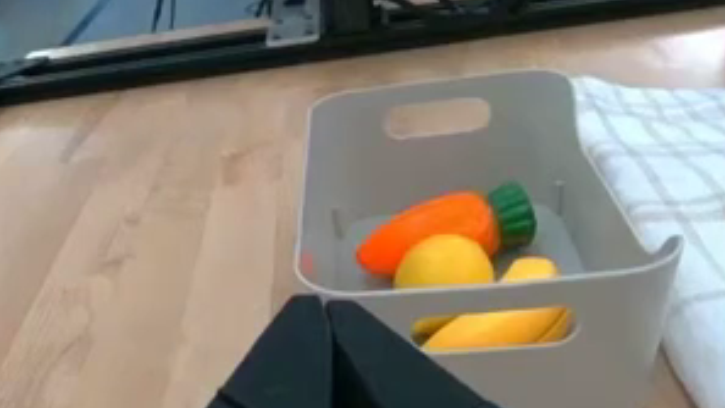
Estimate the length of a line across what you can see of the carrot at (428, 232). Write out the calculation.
Physical size: about 8.6 cm
Edges: (362, 245), (532, 212)
Size in the image = sqrt((532 - 362)^2 + (245 - 212)^2) = 173 px
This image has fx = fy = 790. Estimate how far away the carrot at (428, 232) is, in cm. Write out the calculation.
Distance from the camera = focal length * physical size / size in the image = 790 * 8.6 / 173 = 39.3 cm
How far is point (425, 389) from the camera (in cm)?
7.7
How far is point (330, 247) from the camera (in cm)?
41.5
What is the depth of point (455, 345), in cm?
29.6
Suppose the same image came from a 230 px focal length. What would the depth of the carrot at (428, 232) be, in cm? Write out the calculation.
Distance from the camera = focal length * physical size / size in the image = 230 * 8.6 / 173 = 11.4 cm
